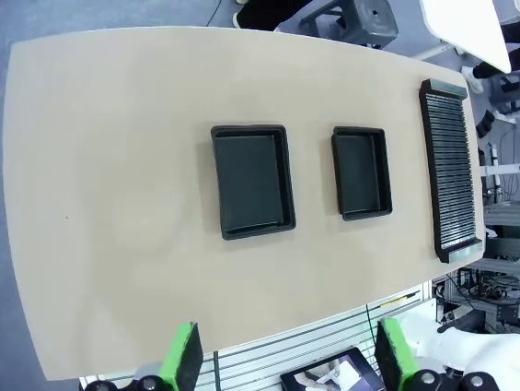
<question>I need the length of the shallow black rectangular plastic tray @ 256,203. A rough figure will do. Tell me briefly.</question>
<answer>around 19 cm</answer>
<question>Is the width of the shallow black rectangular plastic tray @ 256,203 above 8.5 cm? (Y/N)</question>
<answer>Y</answer>
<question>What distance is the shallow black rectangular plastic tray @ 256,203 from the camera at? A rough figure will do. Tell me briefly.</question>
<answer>I'd estimate 60 cm.</answer>
